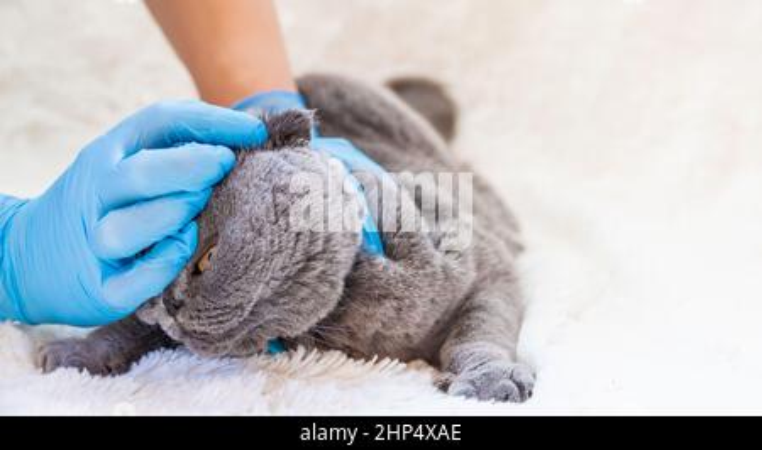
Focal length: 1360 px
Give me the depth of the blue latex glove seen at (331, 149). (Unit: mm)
About 739 mm.
